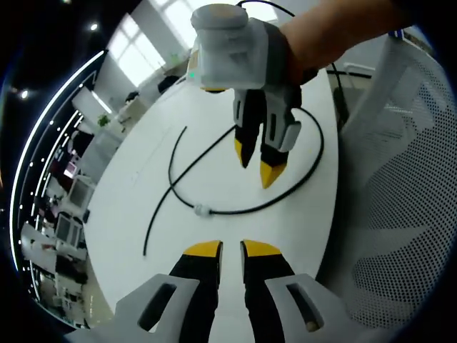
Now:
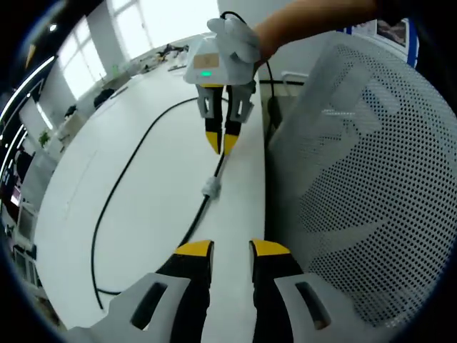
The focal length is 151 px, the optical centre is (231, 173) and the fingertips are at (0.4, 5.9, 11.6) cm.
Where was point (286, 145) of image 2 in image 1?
[353, 137]
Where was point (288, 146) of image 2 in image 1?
[355, 138]
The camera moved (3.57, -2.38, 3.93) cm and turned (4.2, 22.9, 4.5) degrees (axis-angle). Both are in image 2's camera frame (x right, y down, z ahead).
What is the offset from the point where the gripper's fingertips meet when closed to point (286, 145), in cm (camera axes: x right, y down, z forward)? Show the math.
Same point in image 1: (353, 137)
Lens distortion: too large to triangulate
Depth ≈ 21.8 cm
Right of the camera ≈ 8.5 cm
Down from the camera ≈ -4.3 cm
Offset = (right, down, depth) − fingertips = (8.5, -4.3, 21.8) − (0.4, 5.9, 11.6) = (8.1, -10.2, 10.2) cm
Between the fingers? no
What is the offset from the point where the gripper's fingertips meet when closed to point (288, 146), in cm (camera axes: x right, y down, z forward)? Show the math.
Same point in image 1: (355, 138)
Lens distortion: too large to triangulate
Depth ≈ 21.4 cm
Right of the camera ≈ 8.6 cm
Down from the camera ≈ -4.1 cm
Offset = (right, down, depth) − fingertips = (8.6, -4.1, 21.4) − (0.4, 5.9, 11.6) = (8.2, -10.0, 9.8) cm
Between the fingers? no
